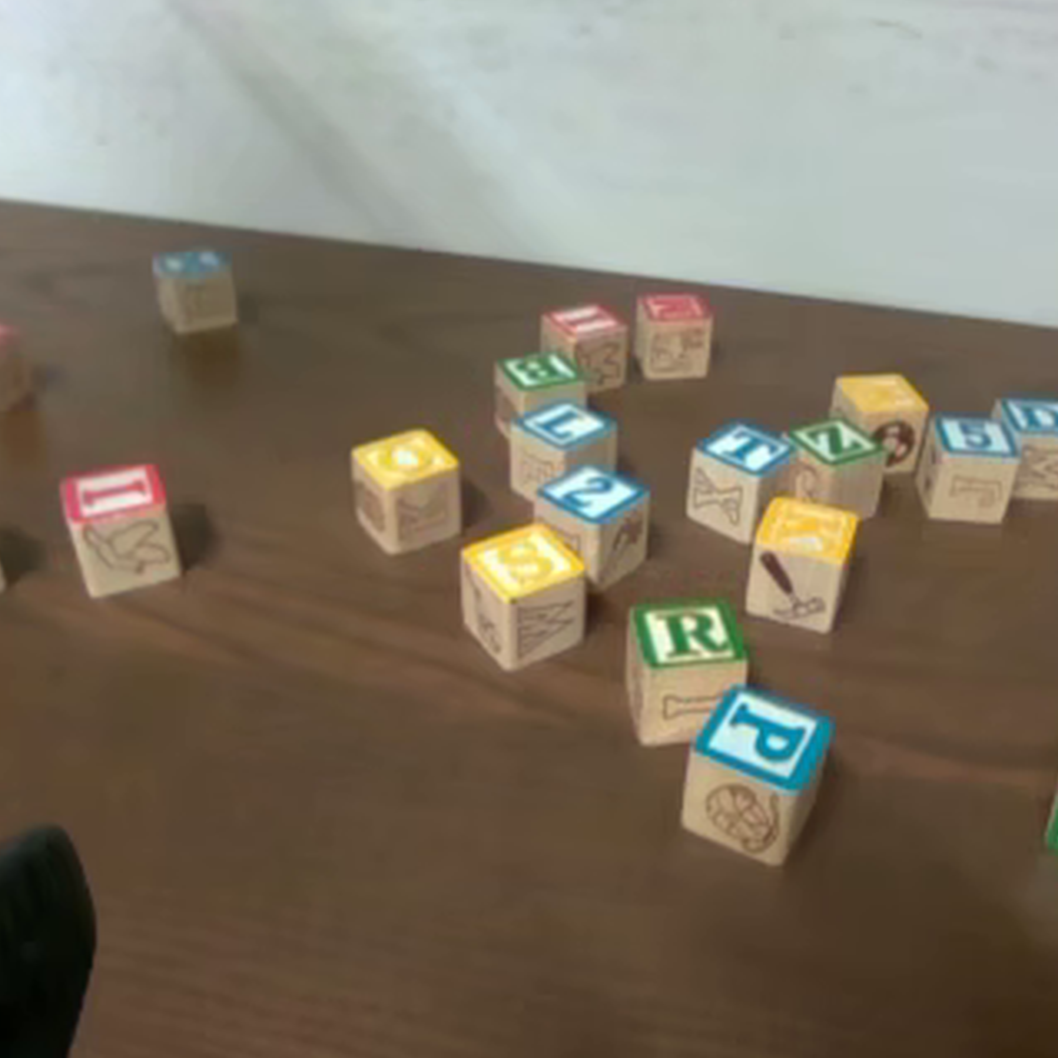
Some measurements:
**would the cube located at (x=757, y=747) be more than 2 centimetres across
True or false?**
True

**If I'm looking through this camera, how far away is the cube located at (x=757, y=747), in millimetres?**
278

